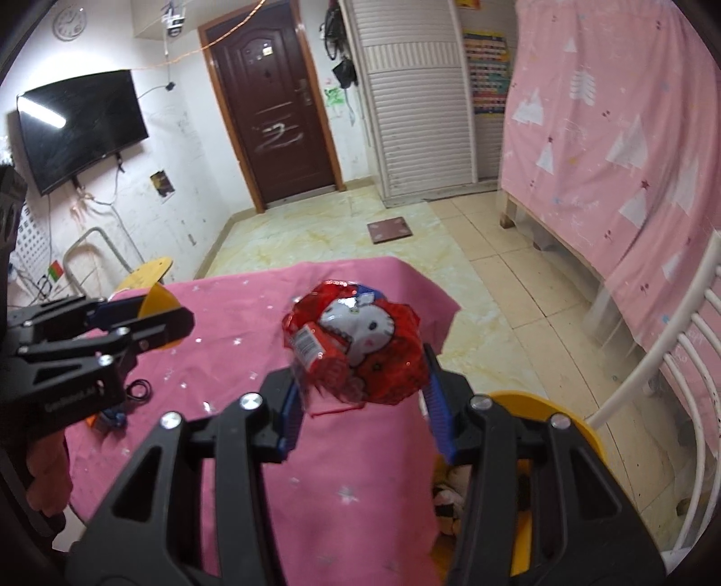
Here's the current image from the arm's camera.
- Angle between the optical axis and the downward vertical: 48°
